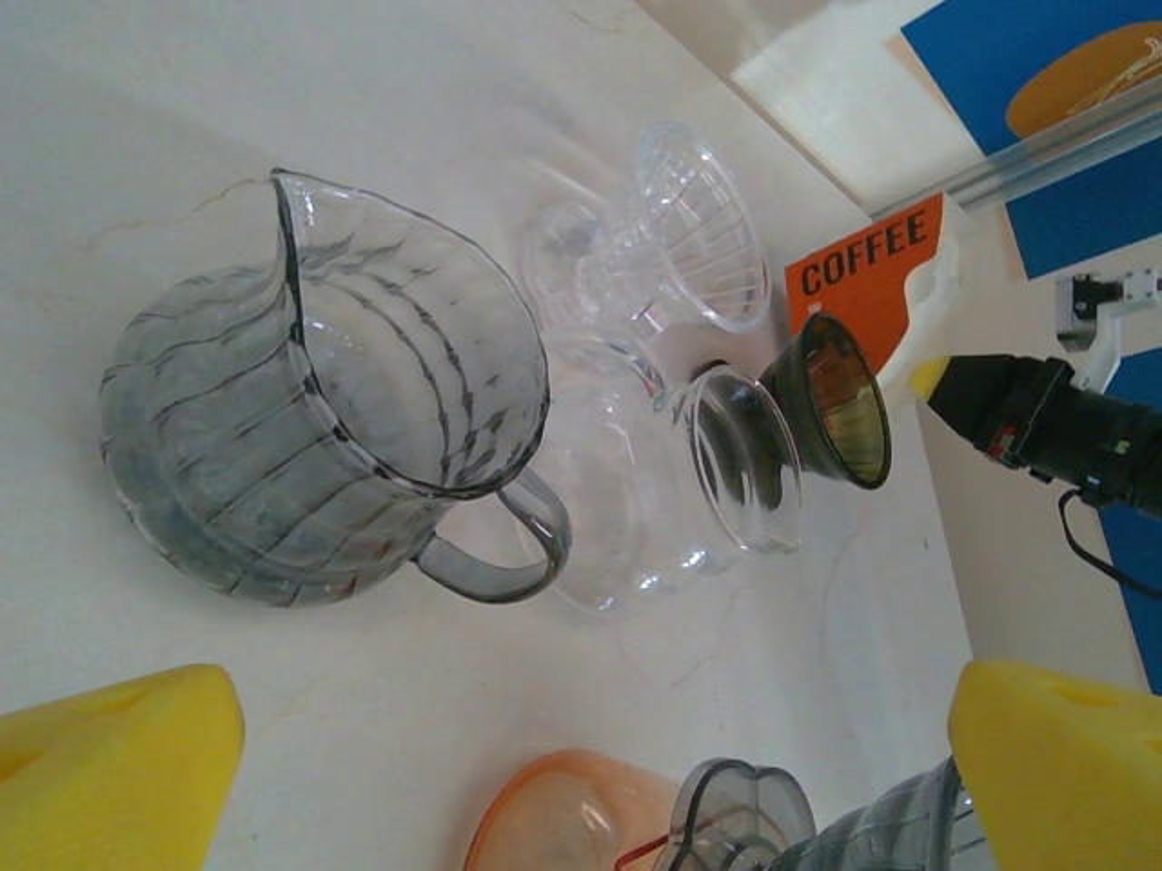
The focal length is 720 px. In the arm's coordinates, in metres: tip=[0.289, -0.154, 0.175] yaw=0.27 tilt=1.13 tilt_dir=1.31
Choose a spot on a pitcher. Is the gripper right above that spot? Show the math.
Pitcher: at (304, 407)
Going straight down, the gripper lands at: (164, 738)
Error right in the picture: about -0.015 m, after correcting for the viewing angle (in raw pixels, the point is right of the landing spot)
Error up in the picture: about 0.064 m
Picture right, in the arm's axes = (cos(yaw), sin(yaw)) = (cos(0.27), sin(0.27)) = (0.964, 0.267)
Picture up, in the arm's axes = (-sin(yaw), cos(yaw)) = (-0.267, 0.964)
Move = error right * picture right + error up * picture up = -0.015 * (0.964, 0.267) + 0.064 * (-0.267, 0.964) = (-0.032, 0.058) m
Target = tip + move = (0.289, -0.154) + (-0.032, 0.058) = (0.257, -0.096) m
Length of the move = sqrt((-0.032)^2 + 0.058^2) = 0.066 m
Lined up (within 0.02 m)? 0.066 >= 0.02, so no
